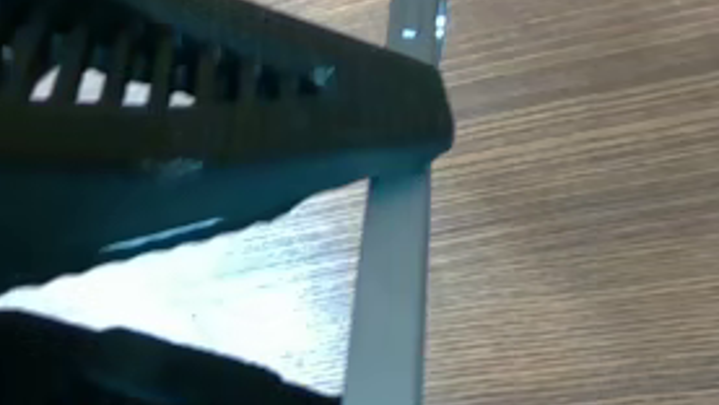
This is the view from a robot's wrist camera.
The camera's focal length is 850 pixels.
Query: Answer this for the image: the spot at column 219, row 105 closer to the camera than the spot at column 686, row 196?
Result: Yes.
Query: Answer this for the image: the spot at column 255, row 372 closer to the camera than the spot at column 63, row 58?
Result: No.
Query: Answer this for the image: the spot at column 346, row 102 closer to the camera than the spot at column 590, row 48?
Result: Yes.
